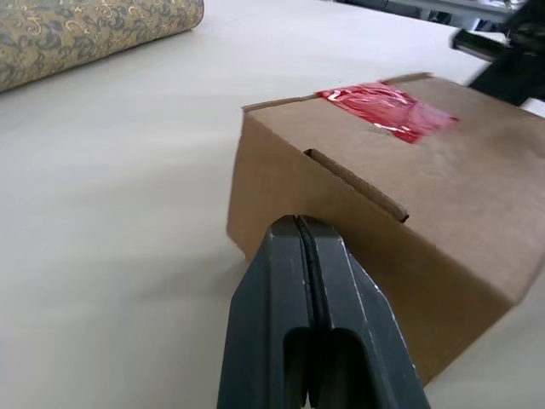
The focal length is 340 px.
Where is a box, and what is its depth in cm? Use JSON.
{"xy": [439, 215], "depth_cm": 8.5}
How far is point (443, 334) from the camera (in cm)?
7.9
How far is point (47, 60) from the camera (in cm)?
22.5
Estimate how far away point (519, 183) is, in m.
0.109
